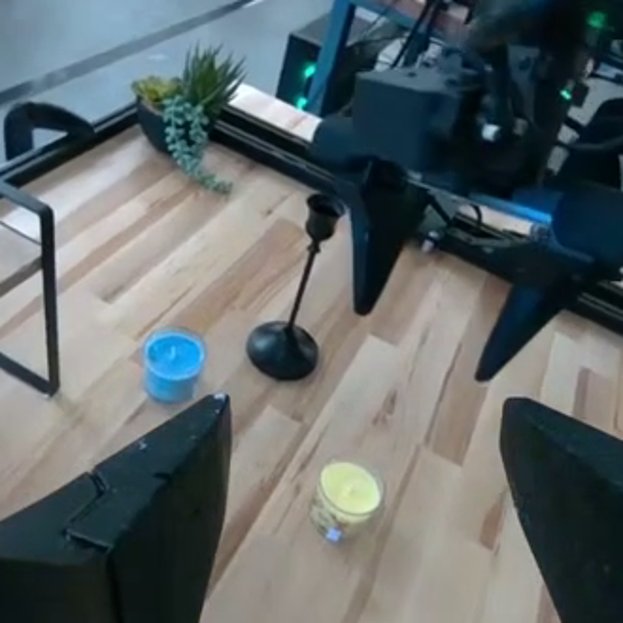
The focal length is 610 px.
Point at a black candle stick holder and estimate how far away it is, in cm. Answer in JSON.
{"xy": [282, 348], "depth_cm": 57.8}
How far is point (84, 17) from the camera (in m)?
2.886
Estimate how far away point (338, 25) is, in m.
1.743
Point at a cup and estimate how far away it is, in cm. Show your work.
Location: (174, 353)
Edge pixels: (174, 329), (174, 403)
Size in pixels = 403 - 329 = 74 px
Actual size ~ 6.2 cm
Distance from the camera = focal length * actual size / size in pixels = 610 * 6.2 / 74 = 51.1 cm
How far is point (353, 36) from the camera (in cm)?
188.6
